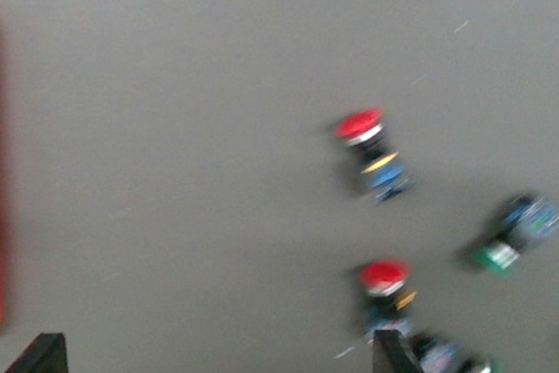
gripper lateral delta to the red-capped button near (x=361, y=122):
0.10 meters right
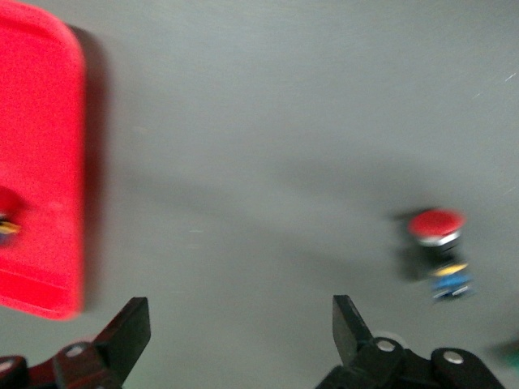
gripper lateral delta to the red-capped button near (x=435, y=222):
0.16 meters right
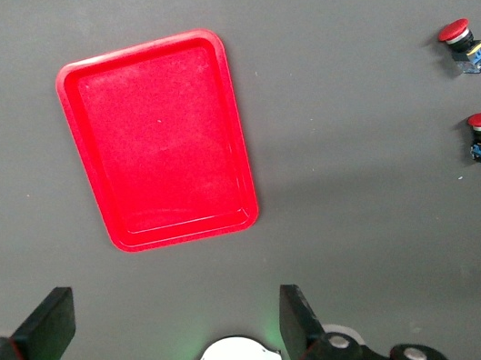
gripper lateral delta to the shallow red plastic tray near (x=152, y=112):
0.07 meters left
